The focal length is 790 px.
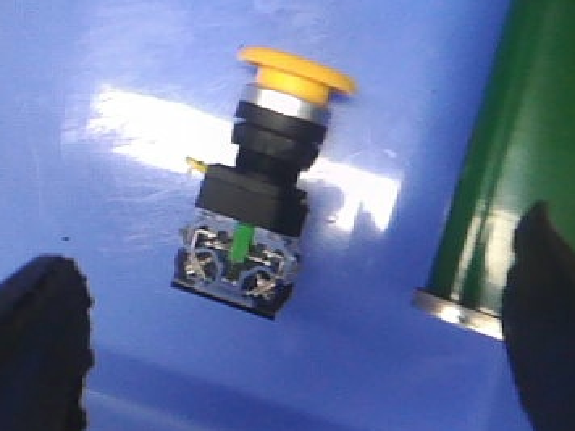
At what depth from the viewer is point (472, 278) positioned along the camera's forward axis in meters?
0.20

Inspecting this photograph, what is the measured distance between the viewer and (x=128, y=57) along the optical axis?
10.47 inches

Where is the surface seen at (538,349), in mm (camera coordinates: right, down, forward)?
(35, 18, 112)

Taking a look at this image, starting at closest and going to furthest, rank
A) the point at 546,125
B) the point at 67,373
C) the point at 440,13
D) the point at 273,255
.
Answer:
1. the point at 67,373
2. the point at 546,125
3. the point at 273,255
4. the point at 440,13

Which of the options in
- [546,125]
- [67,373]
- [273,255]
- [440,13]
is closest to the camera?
[67,373]

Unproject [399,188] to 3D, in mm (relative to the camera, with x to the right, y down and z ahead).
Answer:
(38, -9, 266)

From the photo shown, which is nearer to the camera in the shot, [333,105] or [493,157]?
[493,157]

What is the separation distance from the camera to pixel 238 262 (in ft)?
0.78

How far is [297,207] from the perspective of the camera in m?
0.24

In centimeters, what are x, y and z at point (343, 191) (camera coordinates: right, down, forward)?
(1.9, -0.8, 26.6)

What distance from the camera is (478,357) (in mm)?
267

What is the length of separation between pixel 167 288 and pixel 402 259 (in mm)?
79

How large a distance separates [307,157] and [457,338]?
8.1 cm

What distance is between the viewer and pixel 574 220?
0.20 m

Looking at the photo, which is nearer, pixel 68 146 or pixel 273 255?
pixel 273 255

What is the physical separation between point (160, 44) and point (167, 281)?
0.08 metres

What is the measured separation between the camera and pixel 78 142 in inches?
10.48

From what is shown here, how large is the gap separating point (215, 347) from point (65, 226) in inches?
2.51

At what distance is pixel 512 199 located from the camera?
201mm

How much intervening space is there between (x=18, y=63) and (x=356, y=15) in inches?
4.56

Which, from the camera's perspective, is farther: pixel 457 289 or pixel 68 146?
pixel 68 146

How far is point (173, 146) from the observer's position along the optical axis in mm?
266

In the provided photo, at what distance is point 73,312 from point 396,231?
0.551 ft
